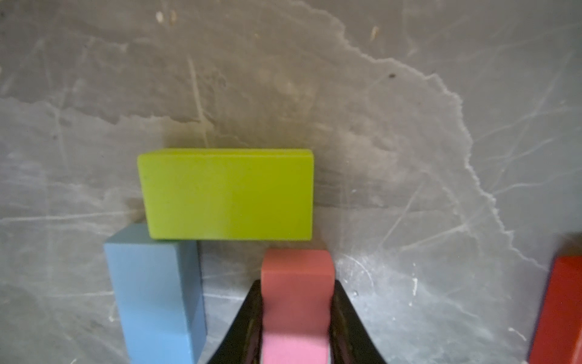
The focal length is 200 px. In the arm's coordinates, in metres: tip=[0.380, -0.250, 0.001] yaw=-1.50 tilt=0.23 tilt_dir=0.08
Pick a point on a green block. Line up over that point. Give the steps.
Green block: at (226, 193)
Spot straight below the gripper: (292, 291)
Gap right in the image ≈ -0.023 m
Gap up in the image ≈ 0.049 m
Image right, in the arm's axes = (cos(yaw), sin(yaw)) = (cos(-1.50), sin(-1.50)) = (0.071, -0.997)
Image up, in the arm's axes = (-sin(yaw), cos(yaw)) = (0.997, 0.071)
Move = gap right × image right + gap up × image up = -0.023 × (0.071, -0.997) + 0.049 × (0.997, 0.071) = (0.047, 0.026) m
New position = tip + move = (0.380, -0.250) + (0.047, 0.026) = (0.427, -0.224) m
Length of the move = √(0.047² + 0.026²) = 0.054 m
Lined up to begin with (within 0.02 m)? 0.054 ≥ 0.02, so no
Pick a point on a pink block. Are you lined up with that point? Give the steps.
Pink block: at (296, 342)
Spot straight below the gripper: (292, 291)
Gap right in the image ≈ 0.001 m
Gap up in the image ≈ -0.010 m
Image right, in the arm's axes = (cos(yaw), sin(yaw)) = (cos(-1.50), sin(-1.50)) = (0.071, -0.997)
Image up, in the arm's axes = (-sin(yaw), cos(yaw)) = (0.997, 0.071)
Move = gap right × image right + gap up × image up = 0.001 × (0.071, -0.997) + (-0.010) × (0.997, 0.071) = (-0.010, -0.002) m
New position = tip + move = (0.380, -0.250) + (-0.010, -0.002) = (0.370, -0.252) m
Length of the move = √((-0.010)² + (-0.002)²) = 0.010 m
Lined up (within 0.02 m)? 0.010 < 0.02, so yes
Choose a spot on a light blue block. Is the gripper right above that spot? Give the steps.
Light blue block: at (154, 293)
Spot straight below the gripper: (292, 291)
Gap right in the image ≈ -0.056 m
Gap up in the image ≈ 0.009 m
Image right, in the arm's axes = (cos(yaw), sin(yaw)) = (cos(-1.50), sin(-1.50)) = (0.071, -0.997)
Image up, in the arm's axes = (-sin(yaw), cos(yaw)) = (0.997, 0.071)
Move = gap right × image right + gap up × image up = -0.056 × (0.071, -0.997) + 0.009 × (0.997, 0.071) = (0.005, 0.056) m
New position = tip + move = (0.380, -0.250) + (0.005, 0.056) = (0.385, -0.194) m
Length of the move = √(0.005² + 0.056²) = 0.056 m
Lined up (within 0.02 m)? 0.056 ≥ 0.02, so no
